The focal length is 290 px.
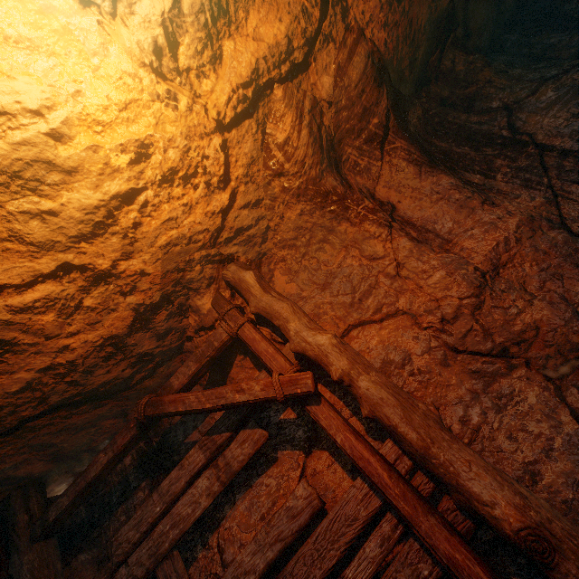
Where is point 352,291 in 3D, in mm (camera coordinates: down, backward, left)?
(28, -3562, -774)

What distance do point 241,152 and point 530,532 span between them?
3.60 m

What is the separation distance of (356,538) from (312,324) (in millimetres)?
1706

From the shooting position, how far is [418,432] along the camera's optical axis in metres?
2.06

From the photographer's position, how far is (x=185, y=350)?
12.5 ft

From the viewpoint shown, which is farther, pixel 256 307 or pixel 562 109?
pixel 562 109

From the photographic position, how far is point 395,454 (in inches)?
90.7

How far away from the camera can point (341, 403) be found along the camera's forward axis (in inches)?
121

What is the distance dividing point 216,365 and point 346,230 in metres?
2.36

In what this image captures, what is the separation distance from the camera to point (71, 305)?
8.45 ft

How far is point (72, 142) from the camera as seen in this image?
200cm

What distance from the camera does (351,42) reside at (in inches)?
120

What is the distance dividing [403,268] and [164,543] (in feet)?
11.7

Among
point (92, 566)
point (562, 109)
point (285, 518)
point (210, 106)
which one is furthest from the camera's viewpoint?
point (562, 109)

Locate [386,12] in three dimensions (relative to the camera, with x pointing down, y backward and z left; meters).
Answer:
(-3.06, -3.19, -1.07)

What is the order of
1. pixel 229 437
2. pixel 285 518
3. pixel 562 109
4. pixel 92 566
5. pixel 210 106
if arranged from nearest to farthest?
pixel 285 518 < pixel 210 106 < pixel 229 437 < pixel 92 566 < pixel 562 109

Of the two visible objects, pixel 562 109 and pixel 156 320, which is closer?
pixel 156 320

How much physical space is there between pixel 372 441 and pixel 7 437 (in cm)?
358

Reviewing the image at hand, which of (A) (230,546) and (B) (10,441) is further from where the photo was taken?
(B) (10,441)

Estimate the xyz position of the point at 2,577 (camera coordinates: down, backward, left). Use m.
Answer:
(2.81, -2.83, 2.80)

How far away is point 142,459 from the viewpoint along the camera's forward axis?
147 inches

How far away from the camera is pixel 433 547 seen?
1820 millimetres

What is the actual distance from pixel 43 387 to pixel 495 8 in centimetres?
774
